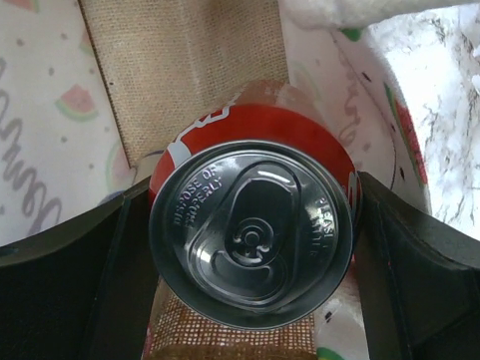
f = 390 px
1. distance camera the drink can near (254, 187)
About 10.0 centimetres.
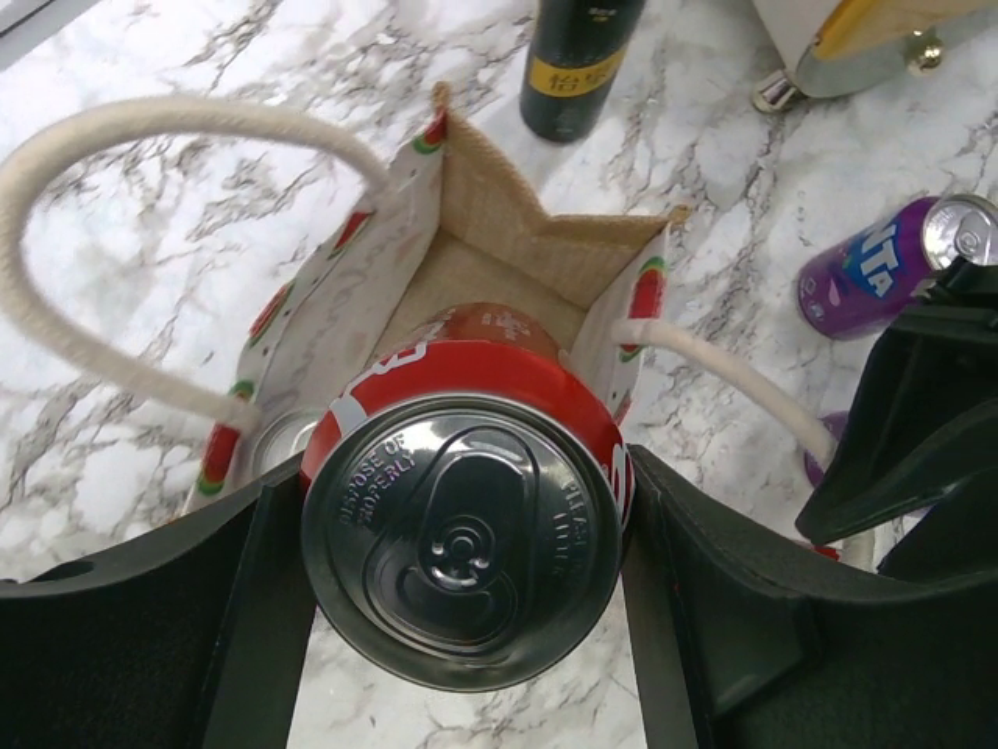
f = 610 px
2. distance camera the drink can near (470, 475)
About 10.4 centimetres.
